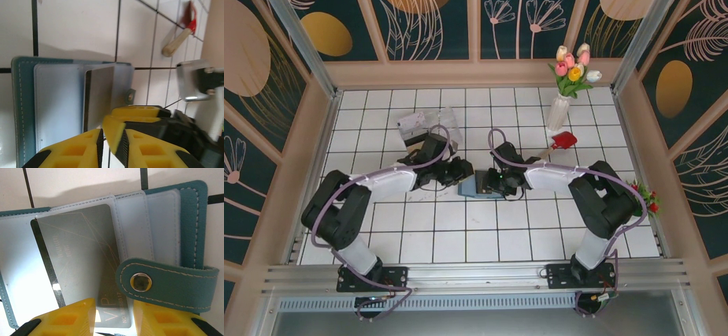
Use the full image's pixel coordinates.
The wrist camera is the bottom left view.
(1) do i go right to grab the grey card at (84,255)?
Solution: No
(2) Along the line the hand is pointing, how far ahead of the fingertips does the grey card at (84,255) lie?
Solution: 0.9 centimeters
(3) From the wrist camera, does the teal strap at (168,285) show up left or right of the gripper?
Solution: Right
